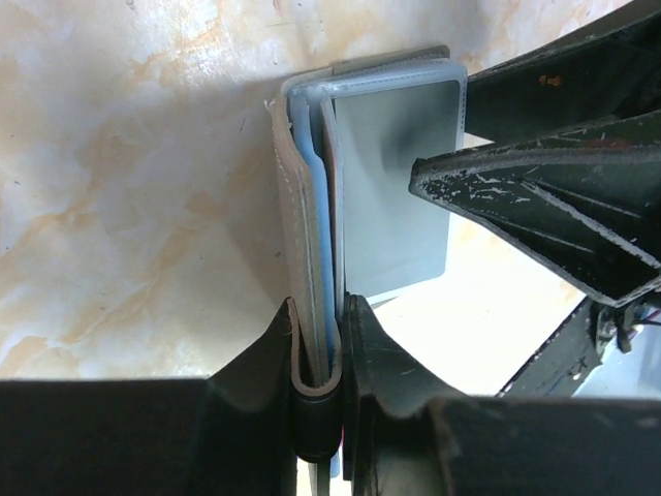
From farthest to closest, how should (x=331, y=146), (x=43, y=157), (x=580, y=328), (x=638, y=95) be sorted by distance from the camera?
(x=580, y=328) > (x=638, y=95) > (x=331, y=146) > (x=43, y=157)

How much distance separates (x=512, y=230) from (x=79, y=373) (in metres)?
0.147

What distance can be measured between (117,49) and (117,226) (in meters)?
0.047

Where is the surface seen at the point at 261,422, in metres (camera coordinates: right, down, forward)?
(-0.011, 0.027, 0.069)

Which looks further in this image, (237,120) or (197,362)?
(197,362)

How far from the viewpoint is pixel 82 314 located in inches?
5.06

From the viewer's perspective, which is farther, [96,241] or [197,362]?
[197,362]

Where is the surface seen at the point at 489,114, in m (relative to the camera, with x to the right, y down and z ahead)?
(0.061, -0.052, 0.173)

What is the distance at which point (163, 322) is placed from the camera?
5.74 inches

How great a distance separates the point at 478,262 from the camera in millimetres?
256

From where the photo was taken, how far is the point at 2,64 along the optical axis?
0.098 metres

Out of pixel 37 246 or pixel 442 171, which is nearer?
pixel 37 246

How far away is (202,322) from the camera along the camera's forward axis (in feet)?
0.510

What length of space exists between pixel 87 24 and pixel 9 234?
5.5 centimetres

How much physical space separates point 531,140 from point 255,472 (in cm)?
11.6

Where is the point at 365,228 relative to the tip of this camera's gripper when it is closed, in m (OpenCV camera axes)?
(0.014, -0.027, 0.026)

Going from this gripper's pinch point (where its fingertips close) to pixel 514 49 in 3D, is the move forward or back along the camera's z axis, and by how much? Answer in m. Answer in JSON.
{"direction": "forward", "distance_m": 0.058}

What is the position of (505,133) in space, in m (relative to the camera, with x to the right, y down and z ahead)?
(0.070, -0.045, 0.178)

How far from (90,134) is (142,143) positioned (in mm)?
13

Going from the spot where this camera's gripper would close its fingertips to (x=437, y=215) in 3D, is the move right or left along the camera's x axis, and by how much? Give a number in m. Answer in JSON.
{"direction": "right", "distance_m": 0.046}

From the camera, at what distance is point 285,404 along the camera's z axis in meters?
0.094

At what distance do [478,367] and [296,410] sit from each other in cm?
23.7

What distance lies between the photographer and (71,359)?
13.1 centimetres

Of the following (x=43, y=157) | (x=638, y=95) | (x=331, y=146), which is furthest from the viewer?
(x=638, y=95)

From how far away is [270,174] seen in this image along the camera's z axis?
0.495 feet

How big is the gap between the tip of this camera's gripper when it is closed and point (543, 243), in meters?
0.077

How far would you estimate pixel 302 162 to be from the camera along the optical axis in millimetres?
103
